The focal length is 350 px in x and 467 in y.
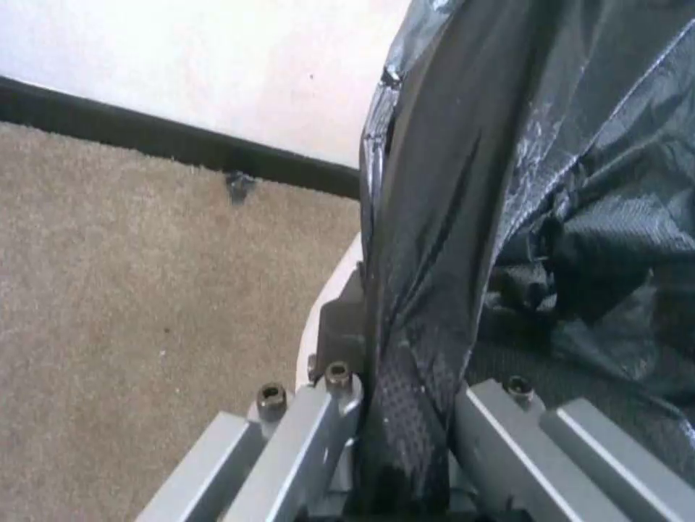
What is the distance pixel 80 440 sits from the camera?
37.5 cm

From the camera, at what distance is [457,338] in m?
0.10

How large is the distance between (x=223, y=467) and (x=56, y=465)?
412 millimetres

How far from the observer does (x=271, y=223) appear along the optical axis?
0.56 metres

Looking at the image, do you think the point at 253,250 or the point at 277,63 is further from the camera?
the point at 253,250

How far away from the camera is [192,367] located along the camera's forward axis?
44.6cm

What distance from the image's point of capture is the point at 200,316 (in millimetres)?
471

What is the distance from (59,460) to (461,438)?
44.1 centimetres

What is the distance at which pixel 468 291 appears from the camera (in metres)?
0.10

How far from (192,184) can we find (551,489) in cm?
54.8

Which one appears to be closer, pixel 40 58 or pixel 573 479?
pixel 573 479

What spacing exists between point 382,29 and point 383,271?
15.01 inches

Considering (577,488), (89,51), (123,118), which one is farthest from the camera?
(123,118)

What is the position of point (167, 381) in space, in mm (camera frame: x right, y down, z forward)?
(-218, 107, 429)

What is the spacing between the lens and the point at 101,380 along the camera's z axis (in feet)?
1.31

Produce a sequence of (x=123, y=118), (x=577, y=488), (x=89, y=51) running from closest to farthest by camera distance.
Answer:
(x=577, y=488)
(x=89, y=51)
(x=123, y=118)

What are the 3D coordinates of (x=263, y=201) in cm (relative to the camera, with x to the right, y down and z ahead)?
(-13.4, -7.6, 56.8)

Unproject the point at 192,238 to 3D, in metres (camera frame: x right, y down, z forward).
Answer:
(-0.219, -0.028, 0.500)

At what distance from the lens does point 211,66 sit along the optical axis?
431 mm

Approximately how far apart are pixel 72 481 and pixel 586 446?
1.518 ft

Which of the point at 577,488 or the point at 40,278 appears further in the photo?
the point at 40,278

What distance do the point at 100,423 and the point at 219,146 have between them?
0.31 metres

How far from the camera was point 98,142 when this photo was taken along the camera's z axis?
48.4 centimetres
